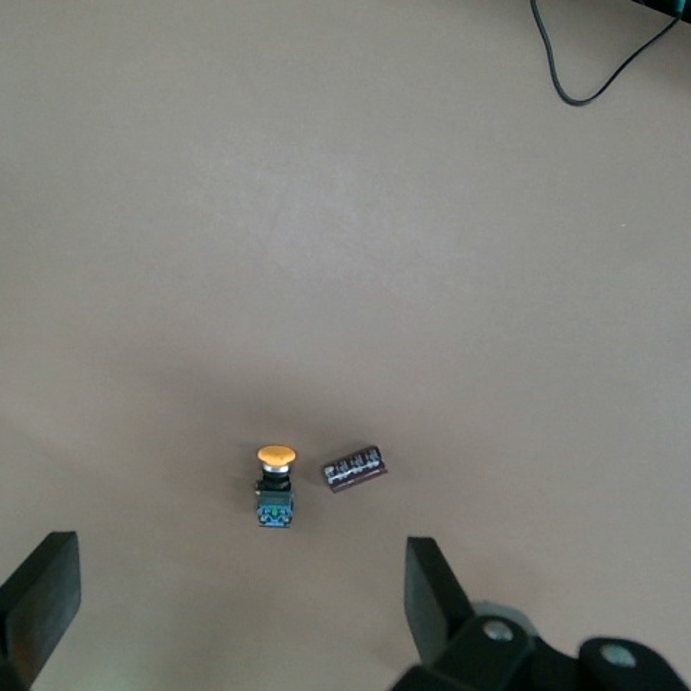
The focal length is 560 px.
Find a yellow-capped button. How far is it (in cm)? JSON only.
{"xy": [275, 457], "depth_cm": 56.8}
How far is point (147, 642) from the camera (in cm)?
62.8
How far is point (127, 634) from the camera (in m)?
0.628
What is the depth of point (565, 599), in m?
0.606
